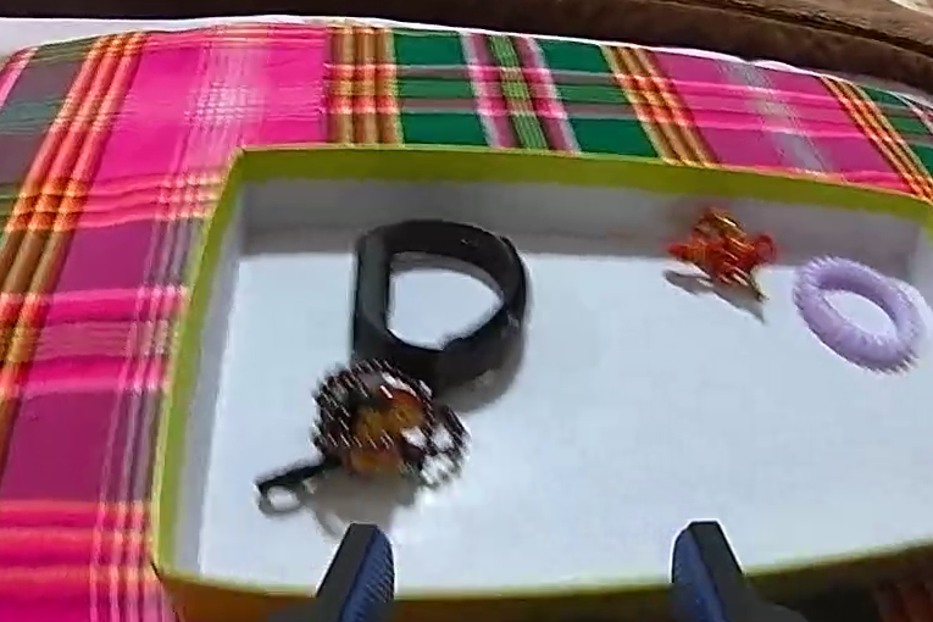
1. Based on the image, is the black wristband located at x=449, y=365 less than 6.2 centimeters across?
yes
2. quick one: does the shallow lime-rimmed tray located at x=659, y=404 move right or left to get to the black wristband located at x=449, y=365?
left
